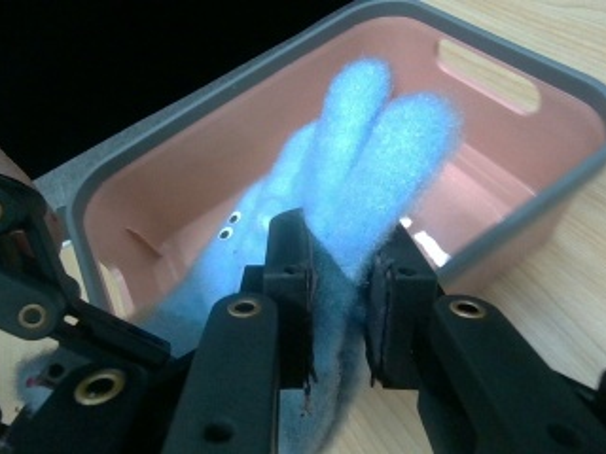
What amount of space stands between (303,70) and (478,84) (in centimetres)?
11.9

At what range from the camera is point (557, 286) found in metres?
0.241

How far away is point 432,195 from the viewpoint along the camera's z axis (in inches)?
11.54

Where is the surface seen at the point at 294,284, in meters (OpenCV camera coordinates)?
(-0.002, 0.010, 0.073)

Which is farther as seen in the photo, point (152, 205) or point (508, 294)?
point (152, 205)

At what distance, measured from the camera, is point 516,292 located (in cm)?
24.5

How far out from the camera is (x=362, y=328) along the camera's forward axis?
0.091m

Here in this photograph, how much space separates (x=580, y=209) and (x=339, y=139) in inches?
9.34

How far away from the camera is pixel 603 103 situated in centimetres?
20.4

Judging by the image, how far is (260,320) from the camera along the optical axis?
65mm

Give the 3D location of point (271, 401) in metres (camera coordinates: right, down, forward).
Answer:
(-0.004, 0.022, 0.051)

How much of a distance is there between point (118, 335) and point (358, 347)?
0.051 m

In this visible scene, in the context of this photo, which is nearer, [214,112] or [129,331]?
[129,331]

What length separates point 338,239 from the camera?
0.091 m

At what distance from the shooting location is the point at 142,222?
30.2 centimetres

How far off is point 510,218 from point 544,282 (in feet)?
0.312

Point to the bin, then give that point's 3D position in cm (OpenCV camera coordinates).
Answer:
(553,86), at (13.4, -7.5, 22.2)

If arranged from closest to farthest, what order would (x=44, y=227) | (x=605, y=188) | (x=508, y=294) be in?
(x=44, y=227) → (x=508, y=294) → (x=605, y=188)
